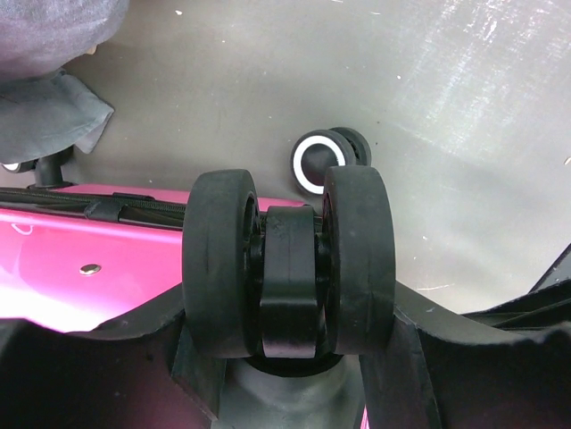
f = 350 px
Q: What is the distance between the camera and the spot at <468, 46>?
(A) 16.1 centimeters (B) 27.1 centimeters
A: B
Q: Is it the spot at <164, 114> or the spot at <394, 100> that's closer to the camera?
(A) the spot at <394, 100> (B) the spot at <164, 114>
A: A
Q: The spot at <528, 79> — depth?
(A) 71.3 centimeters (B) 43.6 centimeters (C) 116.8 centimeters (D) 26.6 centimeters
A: D
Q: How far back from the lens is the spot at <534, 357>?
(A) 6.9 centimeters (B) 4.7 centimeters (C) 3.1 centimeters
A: C
